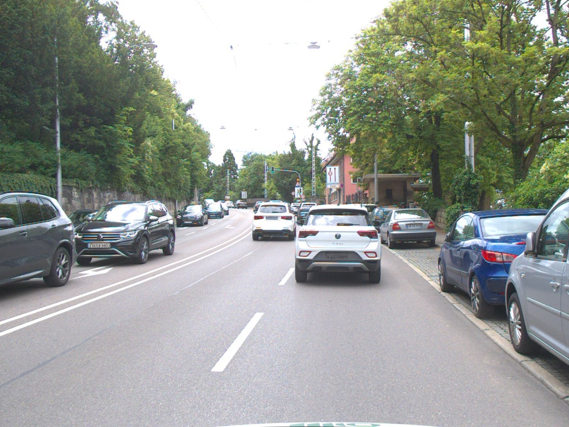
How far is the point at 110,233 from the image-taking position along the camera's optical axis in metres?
15.0

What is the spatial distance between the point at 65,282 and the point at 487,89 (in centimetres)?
1539

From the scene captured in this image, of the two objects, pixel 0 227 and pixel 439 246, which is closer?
pixel 0 227

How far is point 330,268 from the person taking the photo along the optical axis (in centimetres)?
1073

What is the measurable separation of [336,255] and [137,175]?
29.5 metres

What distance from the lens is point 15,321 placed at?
26.0ft

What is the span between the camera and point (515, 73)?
1703cm

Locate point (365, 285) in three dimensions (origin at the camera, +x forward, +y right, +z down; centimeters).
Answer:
(1129, 160, 136)

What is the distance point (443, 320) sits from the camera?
25.9 ft

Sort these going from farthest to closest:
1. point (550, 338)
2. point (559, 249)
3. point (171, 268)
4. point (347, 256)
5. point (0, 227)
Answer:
point (171, 268), point (347, 256), point (0, 227), point (550, 338), point (559, 249)

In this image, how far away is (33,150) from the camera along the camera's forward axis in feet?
77.3

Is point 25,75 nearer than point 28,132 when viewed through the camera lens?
Yes

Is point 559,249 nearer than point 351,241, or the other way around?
point 559,249

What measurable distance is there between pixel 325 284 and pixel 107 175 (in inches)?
897

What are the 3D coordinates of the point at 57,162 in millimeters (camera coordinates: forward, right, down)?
(25030, -9746, -2089)

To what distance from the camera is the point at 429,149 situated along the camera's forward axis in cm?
3616

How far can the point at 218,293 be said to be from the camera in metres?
10.3

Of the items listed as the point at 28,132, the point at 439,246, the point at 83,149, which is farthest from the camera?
the point at 83,149

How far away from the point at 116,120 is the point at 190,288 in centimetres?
2327

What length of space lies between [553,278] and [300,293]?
5810 mm

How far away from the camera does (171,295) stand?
33.0 ft

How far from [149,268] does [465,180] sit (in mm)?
15275

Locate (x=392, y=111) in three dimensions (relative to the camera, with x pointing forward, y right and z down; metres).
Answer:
(32.19, 6.08, -5.49)
